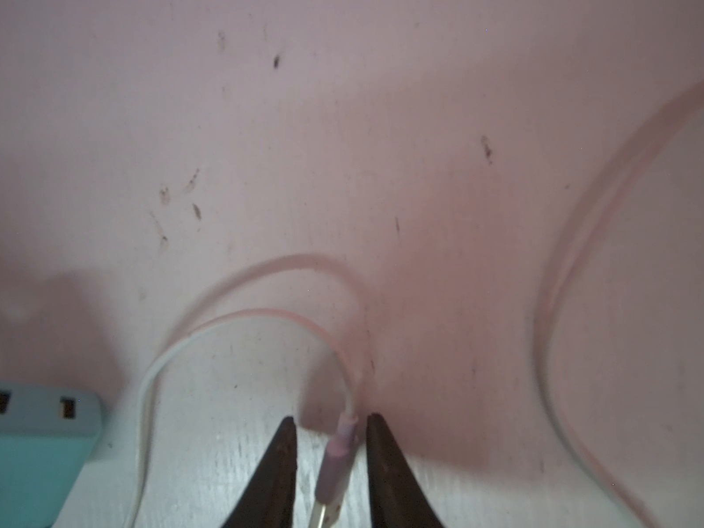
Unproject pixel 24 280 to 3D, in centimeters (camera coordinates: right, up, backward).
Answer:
(-13.6, -0.6, -11.4)

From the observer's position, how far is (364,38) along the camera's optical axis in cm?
9.2

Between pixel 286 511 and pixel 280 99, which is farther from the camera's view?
pixel 280 99

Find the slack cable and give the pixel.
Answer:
(247,315)

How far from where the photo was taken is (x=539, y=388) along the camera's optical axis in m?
0.091

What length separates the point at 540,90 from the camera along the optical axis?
8.7 cm

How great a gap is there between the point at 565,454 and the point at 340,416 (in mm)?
67

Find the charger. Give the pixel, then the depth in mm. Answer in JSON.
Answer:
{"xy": [9, 434], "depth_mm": 87}

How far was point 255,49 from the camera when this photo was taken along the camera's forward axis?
0.097 meters

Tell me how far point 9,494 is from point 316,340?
4.55 inches

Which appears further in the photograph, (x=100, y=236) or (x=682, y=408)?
(x=100, y=236)

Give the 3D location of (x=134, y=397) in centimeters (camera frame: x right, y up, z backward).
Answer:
(-8.5, -4.9, -11.0)

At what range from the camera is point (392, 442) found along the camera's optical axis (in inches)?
3.20

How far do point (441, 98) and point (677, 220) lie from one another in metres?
0.070

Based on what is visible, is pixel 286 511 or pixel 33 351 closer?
pixel 286 511

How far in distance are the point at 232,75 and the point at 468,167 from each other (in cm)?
8.3

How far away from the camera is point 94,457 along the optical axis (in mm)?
115

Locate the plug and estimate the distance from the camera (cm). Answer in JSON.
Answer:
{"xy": [339, 461], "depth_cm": 9.4}

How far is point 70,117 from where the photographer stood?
0.353ft

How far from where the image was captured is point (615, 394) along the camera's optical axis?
8.8cm
